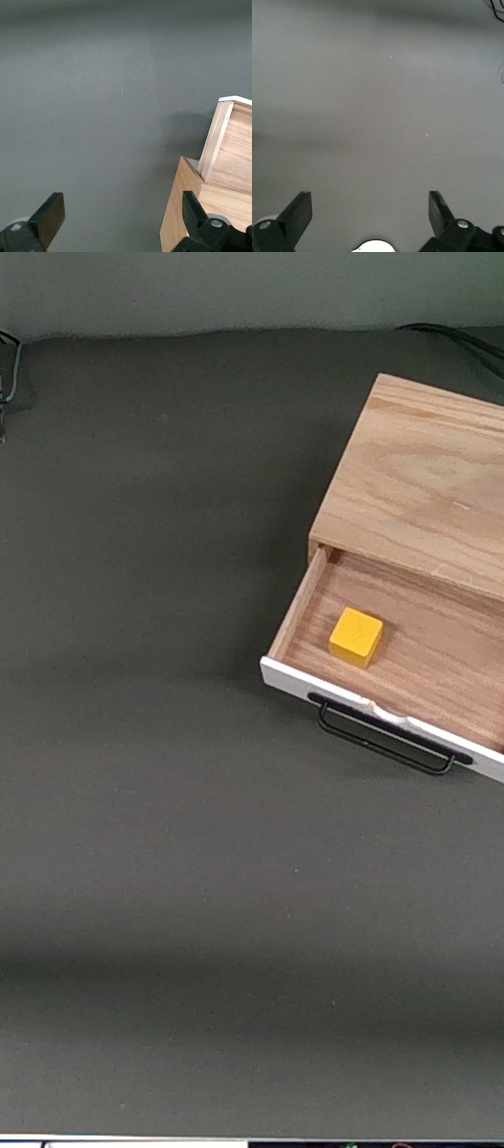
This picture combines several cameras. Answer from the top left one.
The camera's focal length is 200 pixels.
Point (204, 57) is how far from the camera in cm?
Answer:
54.1 cm
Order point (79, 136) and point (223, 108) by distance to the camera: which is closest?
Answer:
point (223, 108)
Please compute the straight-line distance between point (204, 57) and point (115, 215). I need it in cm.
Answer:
53.3 cm
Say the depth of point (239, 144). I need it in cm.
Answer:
43.8 cm
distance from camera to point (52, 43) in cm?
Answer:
56.6 cm
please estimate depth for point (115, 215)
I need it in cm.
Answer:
63.2 cm
